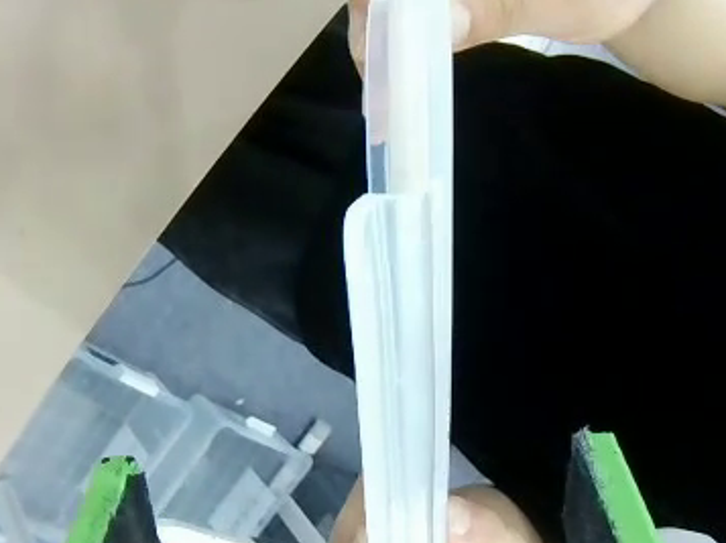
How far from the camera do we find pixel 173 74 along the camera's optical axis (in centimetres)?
52.6

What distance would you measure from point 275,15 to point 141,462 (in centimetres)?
136.4

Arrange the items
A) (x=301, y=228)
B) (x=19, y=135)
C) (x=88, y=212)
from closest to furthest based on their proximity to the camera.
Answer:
(x=19, y=135)
(x=88, y=212)
(x=301, y=228)

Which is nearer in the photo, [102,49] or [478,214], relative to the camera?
[102,49]

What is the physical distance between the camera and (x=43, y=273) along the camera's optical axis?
52.6 cm

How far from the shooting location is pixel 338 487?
216.2 cm

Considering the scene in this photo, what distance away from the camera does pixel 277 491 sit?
77.88 inches

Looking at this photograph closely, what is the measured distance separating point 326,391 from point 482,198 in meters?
1.589

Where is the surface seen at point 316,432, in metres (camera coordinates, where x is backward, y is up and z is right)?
(-2.092, -0.460, -0.133)

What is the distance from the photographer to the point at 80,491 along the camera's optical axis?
1.629 metres

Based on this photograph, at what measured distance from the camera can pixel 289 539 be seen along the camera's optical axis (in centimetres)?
203.9

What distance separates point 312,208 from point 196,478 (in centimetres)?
133.3

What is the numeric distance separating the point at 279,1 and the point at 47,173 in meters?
0.221

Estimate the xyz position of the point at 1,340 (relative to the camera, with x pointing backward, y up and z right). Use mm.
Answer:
(-525, -52, -279)

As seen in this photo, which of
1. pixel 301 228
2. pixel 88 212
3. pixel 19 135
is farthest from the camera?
pixel 301 228

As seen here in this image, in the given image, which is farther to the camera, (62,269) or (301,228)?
(301,228)

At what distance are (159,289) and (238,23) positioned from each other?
3.819 feet

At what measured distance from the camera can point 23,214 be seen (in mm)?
499

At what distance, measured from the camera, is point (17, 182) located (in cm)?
48.6

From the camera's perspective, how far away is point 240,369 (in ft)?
6.095

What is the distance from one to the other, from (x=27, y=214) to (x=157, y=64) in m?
0.145

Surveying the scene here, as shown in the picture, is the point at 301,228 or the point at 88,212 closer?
the point at 88,212

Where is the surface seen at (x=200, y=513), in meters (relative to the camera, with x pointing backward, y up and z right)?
(-1.887, -0.649, -0.436)
